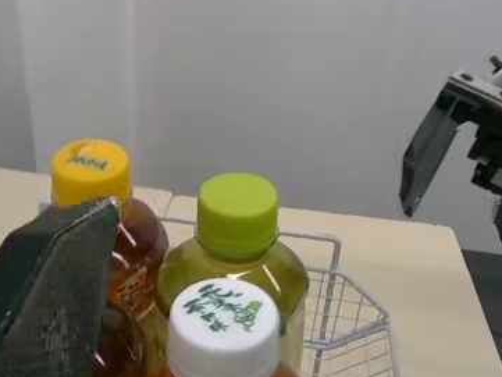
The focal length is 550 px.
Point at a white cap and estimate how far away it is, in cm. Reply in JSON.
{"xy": [223, 351], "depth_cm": 13.7}
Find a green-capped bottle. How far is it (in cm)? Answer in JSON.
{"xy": [235, 244], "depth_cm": 19.2}
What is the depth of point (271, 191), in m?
0.202
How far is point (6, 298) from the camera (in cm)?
6.4
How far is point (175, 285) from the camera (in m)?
0.202
